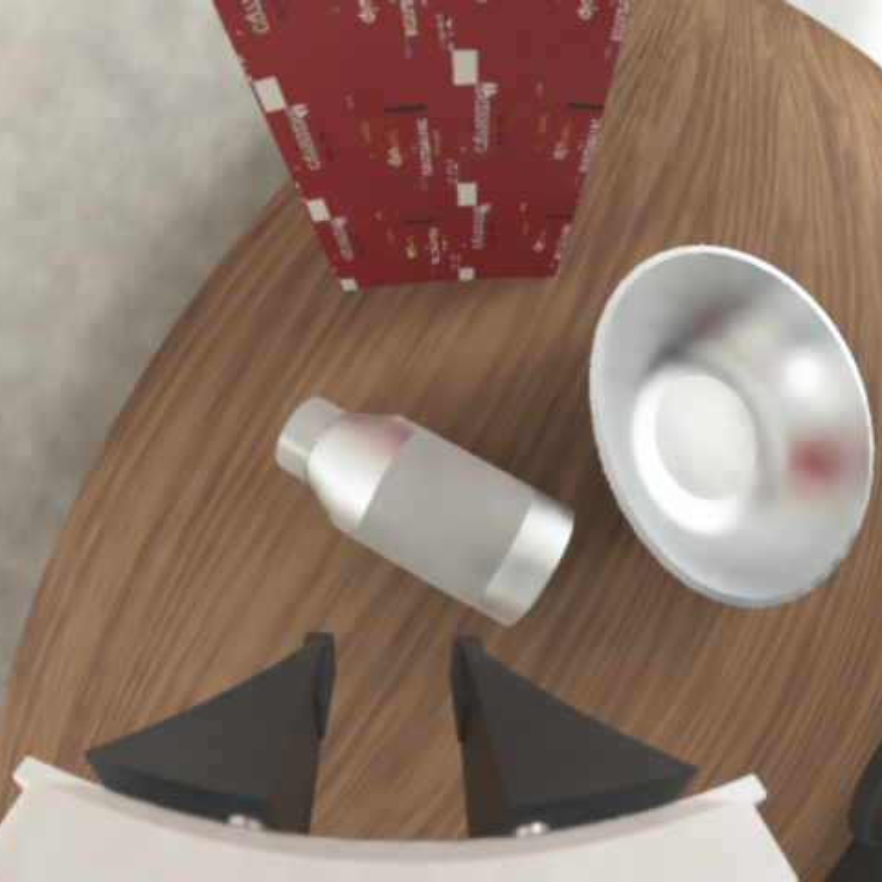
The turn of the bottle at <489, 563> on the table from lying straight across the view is 29 degrees.
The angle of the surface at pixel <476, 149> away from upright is 0 degrees.
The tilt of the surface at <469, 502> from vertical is 75 degrees.
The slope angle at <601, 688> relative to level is 0 degrees.
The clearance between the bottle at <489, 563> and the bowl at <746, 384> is 1.5cm.
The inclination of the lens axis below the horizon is 77 degrees.
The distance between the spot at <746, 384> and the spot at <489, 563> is 15.5cm.
